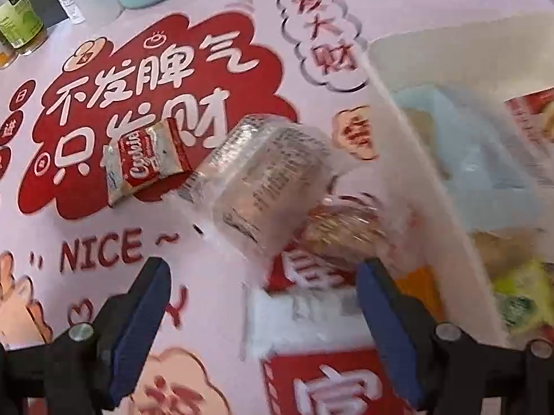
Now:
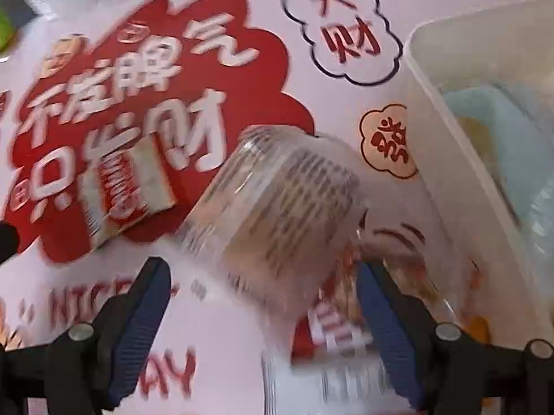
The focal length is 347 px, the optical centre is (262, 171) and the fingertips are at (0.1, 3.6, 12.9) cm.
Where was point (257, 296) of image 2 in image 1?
[242, 241]
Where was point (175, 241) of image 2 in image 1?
[180, 200]
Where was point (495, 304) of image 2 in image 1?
[432, 247]
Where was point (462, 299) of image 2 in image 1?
[403, 237]
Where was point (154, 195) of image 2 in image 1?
[166, 163]
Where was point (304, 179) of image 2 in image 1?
[286, 153]
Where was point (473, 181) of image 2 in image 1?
[417, 157]
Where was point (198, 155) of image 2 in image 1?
[205, 136]
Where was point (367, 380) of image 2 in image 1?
[331, 308]
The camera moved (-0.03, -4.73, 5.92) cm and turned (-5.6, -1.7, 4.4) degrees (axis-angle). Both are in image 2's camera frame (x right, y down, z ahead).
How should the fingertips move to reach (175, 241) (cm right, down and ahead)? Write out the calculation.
Match in image 1: (180, 200)
Lens distortion: small
Without the rotation = (180, 200) rotated by (5.6, 1.7, -4.4) degrees = (192, 172)
Disparity in y = 172 - 241 = -69 px
Pixels from centre = 172 - 171 = 1 px
Depth = (focal length · move down - pixels from centre · move ahead) / disparity = (347 · (-4.73) - 1 · 5.92) / (-69) = (-1641.31 - 5.92) / (-69) = -1647.23 / (-69) = 23.9 cm
Right of the camera ≈ -6.2 cm
Down from the camera ≈ 5.0 cm
Offset = (right, down, depth) - fingertips = (-6.2, 5.0, 23.9) - (0.1, 3.6, 12.9) = (-6.3, 1.4, 11.0) cm
Would the fingertips close on that exact spot? no
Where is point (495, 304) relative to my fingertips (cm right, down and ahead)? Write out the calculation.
Match in image 1: (432, 247)
Lens distortion: too large to triangulate
Depth ≈ 13.1 cm
Right of the camera ≈ 11.2 cm
Down from the camera ≈ 6.5 cm
Offset = (right, down, depth) - fingertips = (11.2, 6.5, 13.1) - (0.1, 3.6, 12.9) = (11.1, 2.9, 0.2) cm
Would the fingertips close on that exact spot? no
